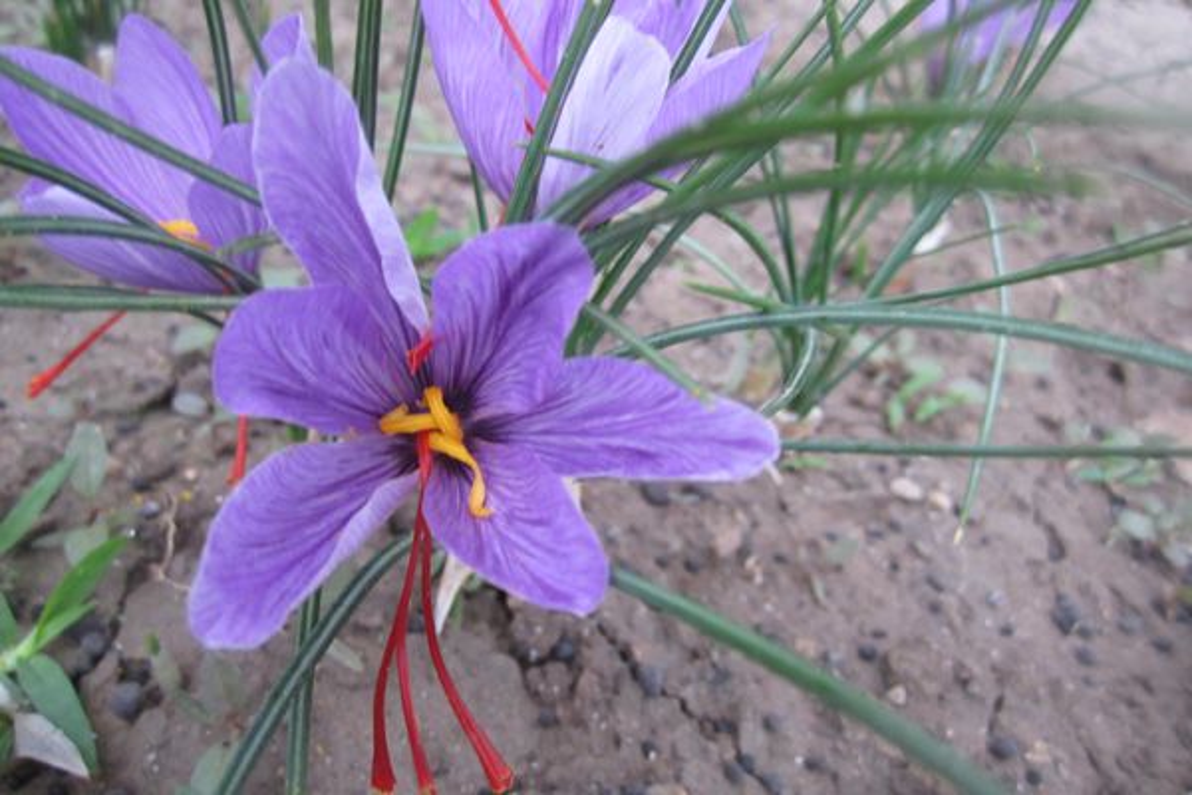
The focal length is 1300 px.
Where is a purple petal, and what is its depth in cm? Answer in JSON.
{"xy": [330, 191], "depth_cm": 11.7}
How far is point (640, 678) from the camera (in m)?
0.20
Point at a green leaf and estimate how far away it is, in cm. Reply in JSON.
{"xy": [58, 704], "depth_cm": 16.7}
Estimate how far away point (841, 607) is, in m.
0.22
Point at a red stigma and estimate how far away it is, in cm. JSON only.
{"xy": [70, 358], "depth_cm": 14.9}
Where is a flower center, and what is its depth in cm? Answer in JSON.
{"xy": [440, 440], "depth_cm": 12.5}
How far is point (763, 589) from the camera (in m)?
0.22
